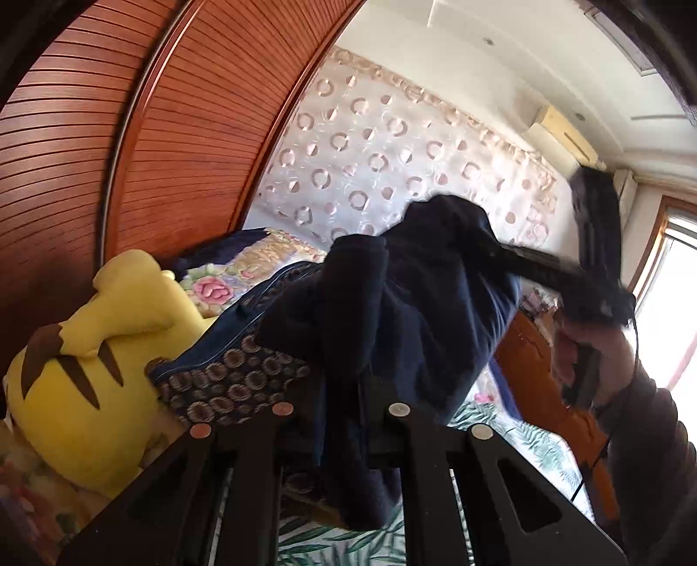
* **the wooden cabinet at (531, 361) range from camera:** 1.42 metres.
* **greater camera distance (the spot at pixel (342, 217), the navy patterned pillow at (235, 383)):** The spot at pixel (342, 217).
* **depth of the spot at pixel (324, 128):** 1.63 metres.
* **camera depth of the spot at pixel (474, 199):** 1.65 metres.
